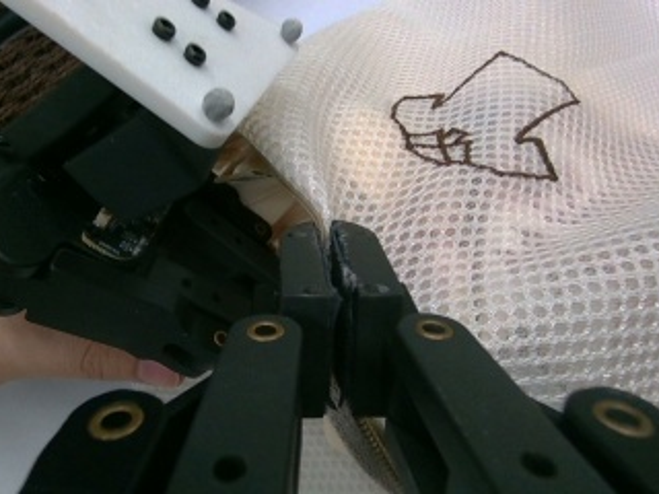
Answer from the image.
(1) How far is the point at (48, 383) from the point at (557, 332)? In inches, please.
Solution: 8.5 inches
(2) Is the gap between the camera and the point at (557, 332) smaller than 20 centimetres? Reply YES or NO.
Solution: YES
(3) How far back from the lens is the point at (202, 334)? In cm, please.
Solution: 12.7 centimetres
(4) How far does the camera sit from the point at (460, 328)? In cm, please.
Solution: 7.5 centimetres
